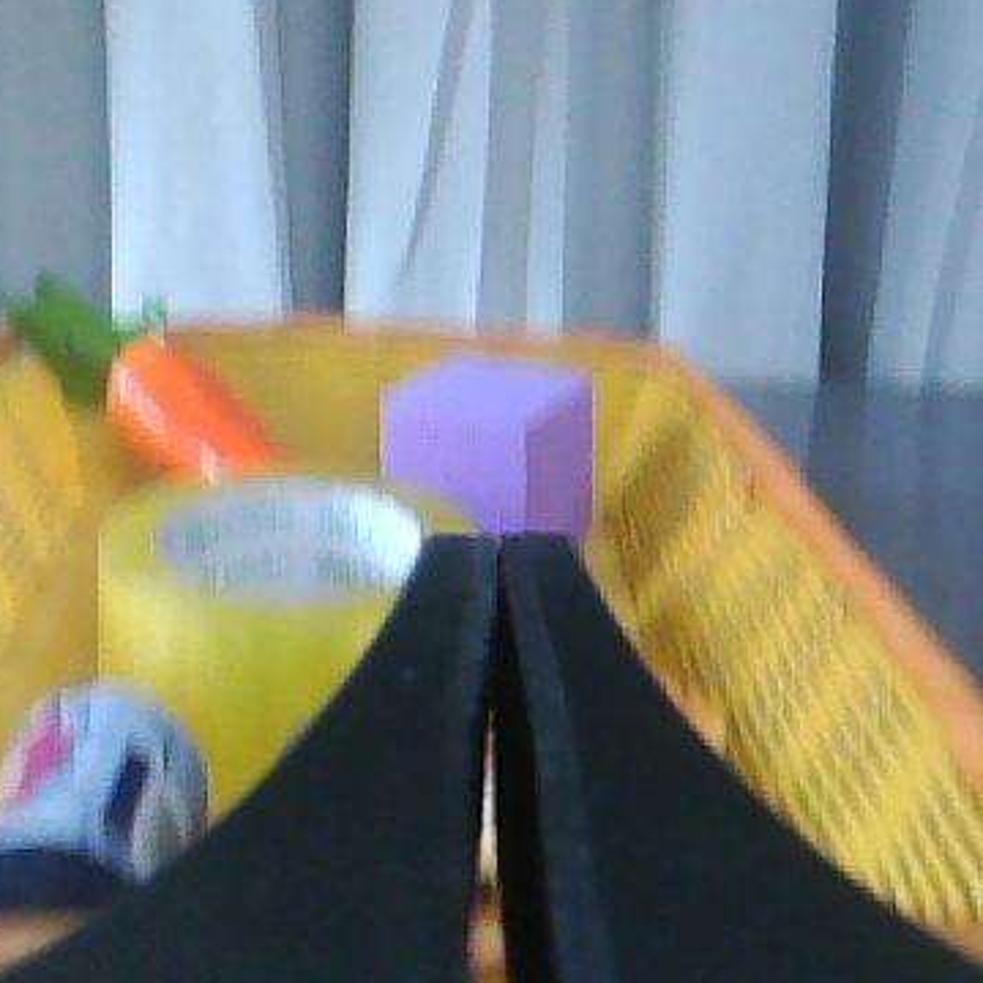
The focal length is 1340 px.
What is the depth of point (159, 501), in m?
0.414
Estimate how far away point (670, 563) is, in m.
0.468
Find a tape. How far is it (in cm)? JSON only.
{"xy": [301, 566], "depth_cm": 43.6}
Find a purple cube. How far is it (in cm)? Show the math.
Location: (490, 432)
Edges: (384, 438), (591, 452)
Size in pixels = sqrt((591 - 384)^2 + (452 - 438)^2) = 207 px
Actual size ≈ 7.9 cm
Depth = focal length * actual size / size in pixels = 1340 * 7.9 / 207 = 51.1 cm
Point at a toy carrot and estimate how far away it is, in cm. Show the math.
Location: (181, 416)
Edges: (110, 414), (180, 348)
Size in pixels = sqrt((180 - 110)^2 + (414 - 348)^2) = 96 px
Actual size ≈ 3.5 cm
Depth = focal length * actual size / size in pixels = 1340 * 3.5 / 96 = 48.9 cm
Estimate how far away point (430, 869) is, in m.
0.066
